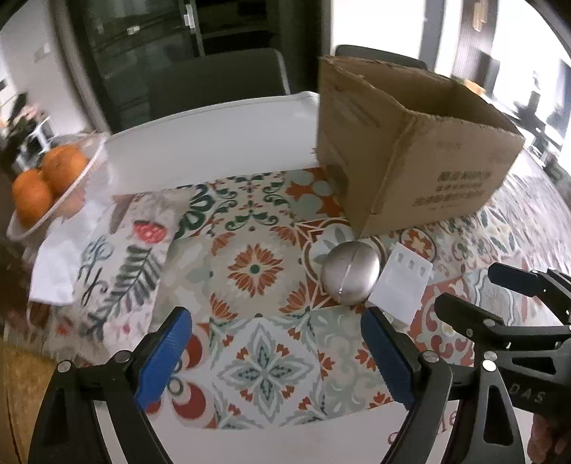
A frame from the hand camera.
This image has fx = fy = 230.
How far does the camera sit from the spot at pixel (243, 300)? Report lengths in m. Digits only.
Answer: 0.206
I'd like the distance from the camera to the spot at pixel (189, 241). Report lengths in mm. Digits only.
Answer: 246
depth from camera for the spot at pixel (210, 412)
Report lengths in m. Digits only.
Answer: 0.144
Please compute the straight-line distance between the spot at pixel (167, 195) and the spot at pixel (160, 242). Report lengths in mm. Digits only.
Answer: 55
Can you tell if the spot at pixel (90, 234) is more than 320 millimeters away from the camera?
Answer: nope
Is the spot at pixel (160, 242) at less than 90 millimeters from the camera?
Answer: nope
